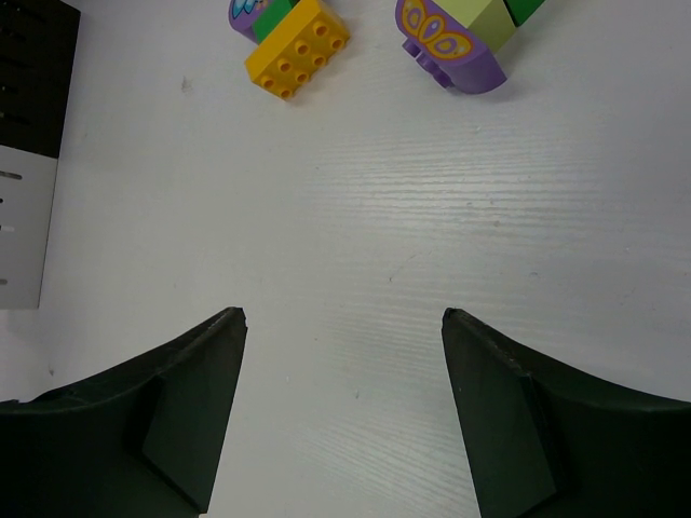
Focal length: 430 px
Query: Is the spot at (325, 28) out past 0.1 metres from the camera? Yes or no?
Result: Yes
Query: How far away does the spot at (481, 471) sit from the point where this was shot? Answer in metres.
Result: 0.108 metres
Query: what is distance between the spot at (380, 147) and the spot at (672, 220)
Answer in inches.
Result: 5.7 inches
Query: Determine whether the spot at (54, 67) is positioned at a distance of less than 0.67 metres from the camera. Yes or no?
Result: Yes
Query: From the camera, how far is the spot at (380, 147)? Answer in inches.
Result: 9.8 inches
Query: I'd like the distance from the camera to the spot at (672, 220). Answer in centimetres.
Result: 16.5 centimetres
